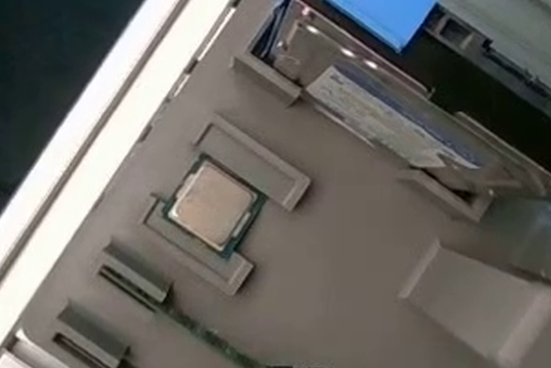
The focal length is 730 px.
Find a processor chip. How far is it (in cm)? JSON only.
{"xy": [215, 204], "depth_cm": 33.6}
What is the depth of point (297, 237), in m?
0.34
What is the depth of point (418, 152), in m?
0.28
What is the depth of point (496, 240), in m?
0.35
